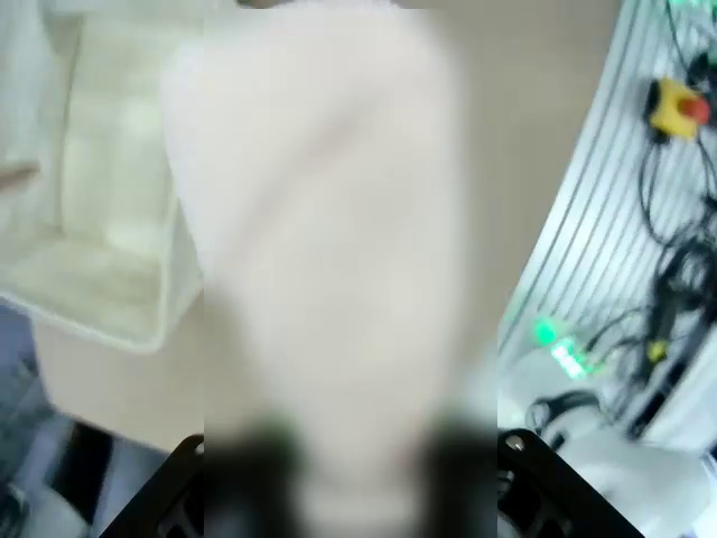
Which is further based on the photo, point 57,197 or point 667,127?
point 667,127

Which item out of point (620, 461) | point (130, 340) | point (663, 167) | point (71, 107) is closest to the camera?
point (130, 340)

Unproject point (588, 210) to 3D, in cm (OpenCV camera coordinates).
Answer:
(34.8, -9.8, 54.1)

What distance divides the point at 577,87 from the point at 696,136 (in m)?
0.377

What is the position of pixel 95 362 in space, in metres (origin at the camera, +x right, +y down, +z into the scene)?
(-0.350, 0.116, 0.459)

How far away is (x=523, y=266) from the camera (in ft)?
1.365

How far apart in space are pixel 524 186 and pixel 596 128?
0.796ft

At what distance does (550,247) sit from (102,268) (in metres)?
0.588

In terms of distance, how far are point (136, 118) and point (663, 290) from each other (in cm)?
81.4

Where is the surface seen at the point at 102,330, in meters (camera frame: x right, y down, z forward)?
(-0.210, 0.045, 0.290)

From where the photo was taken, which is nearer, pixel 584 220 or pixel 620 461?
pixel 620 461

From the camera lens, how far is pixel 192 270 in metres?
0.336

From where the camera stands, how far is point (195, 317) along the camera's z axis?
0.435 metres

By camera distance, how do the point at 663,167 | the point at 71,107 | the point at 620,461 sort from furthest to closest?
the point at 663,167, the point at 620,461, the point at 71,107

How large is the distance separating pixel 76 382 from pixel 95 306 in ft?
0.891

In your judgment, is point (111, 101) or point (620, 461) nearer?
point (111, 101)

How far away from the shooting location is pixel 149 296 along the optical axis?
34.8cm

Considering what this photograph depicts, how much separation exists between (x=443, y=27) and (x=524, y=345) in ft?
1.637

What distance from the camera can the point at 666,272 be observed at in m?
0.578

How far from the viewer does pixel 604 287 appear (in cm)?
59.1

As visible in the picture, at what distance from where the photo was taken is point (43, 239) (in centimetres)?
34.7

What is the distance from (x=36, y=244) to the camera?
331 millimetres

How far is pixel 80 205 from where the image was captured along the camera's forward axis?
0.369 metres
